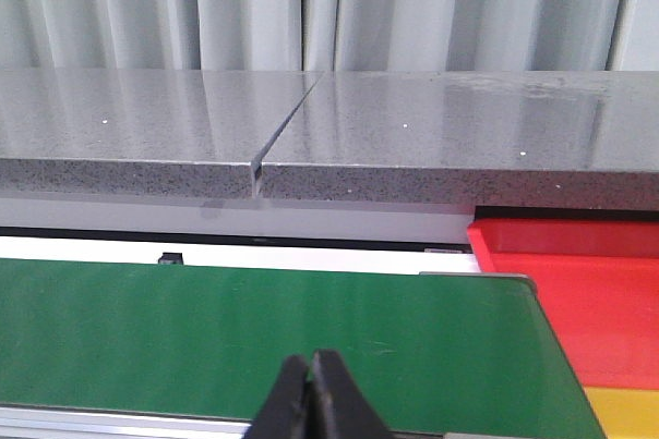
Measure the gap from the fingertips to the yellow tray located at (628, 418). about 11.7 in
